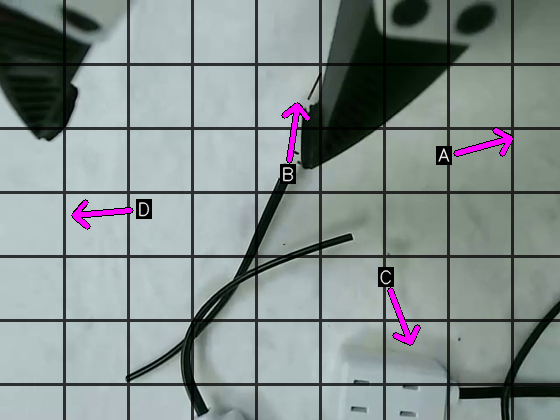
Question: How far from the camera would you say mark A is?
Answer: It's about 19.4 centimeters away.

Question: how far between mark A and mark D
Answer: It comes to 21.7 centimeters.

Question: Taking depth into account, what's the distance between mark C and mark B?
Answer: About 12.9 centimeters apart.

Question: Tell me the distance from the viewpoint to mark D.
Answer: It's roughly 19.9 centimeters from the lens.

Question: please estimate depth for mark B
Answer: That's 19.6 centimeters.

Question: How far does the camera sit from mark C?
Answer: Approximately 19.5 centimeters.

